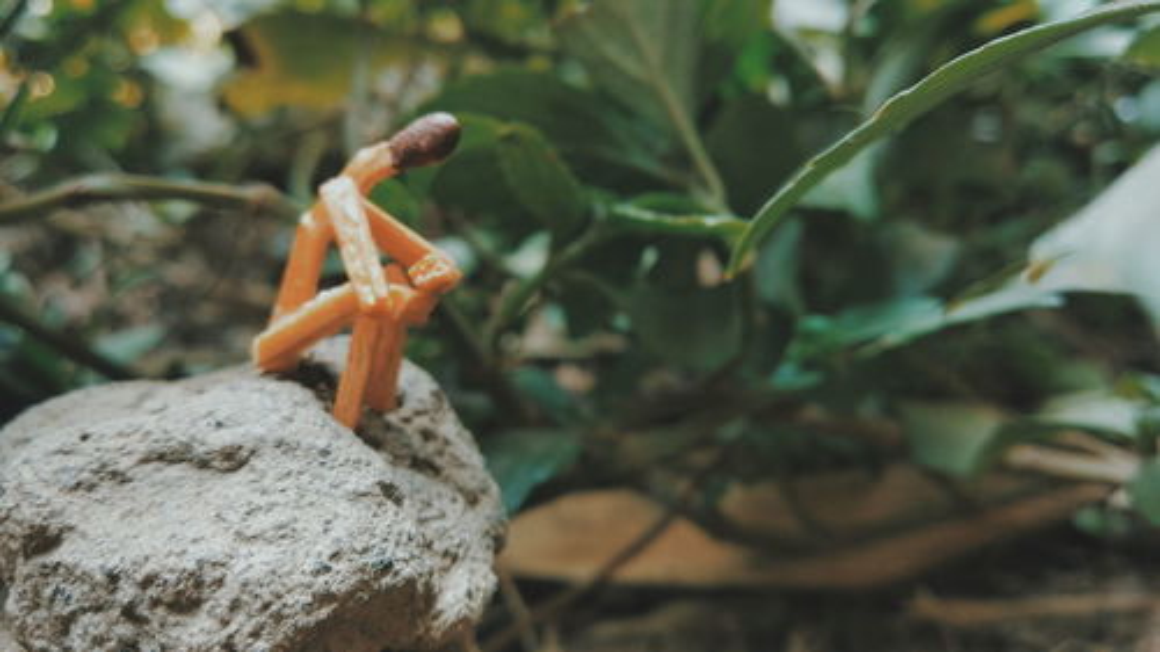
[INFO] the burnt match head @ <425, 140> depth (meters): 0.120
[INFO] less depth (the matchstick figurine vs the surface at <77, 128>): matchstick figurine
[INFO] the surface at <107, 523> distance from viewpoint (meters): 0.109
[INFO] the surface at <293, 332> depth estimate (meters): 0.118
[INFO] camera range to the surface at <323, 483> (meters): 0.110
